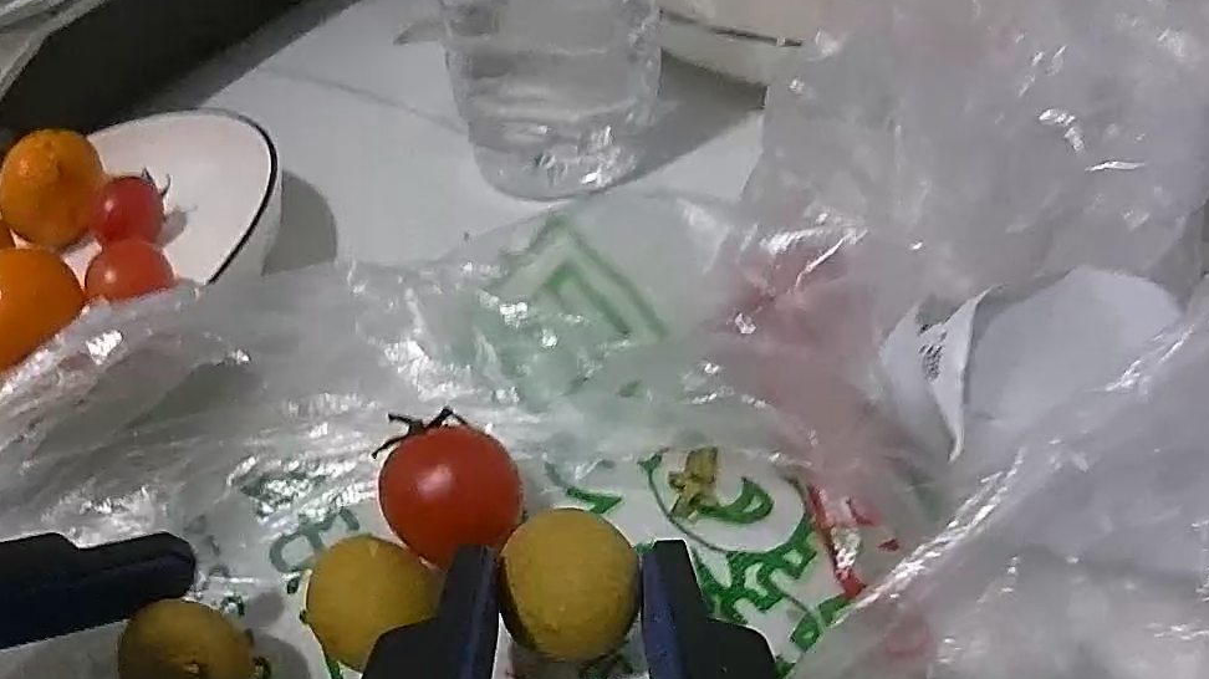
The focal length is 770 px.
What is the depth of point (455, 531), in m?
0.137
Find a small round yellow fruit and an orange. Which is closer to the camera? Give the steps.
Small round yellow fruit: pixel (566, 567), depth ≈ 11.5 cm
Orange: pixel (20, 292), depth ≈ 17.0 cm
Compare the depths: 11.5 < 17.0
Closer to the camera: small round yellow fruit
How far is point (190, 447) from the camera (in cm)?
15.7
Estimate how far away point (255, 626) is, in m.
0.144
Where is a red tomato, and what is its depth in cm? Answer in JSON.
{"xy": [131, 270], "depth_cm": 19.1}
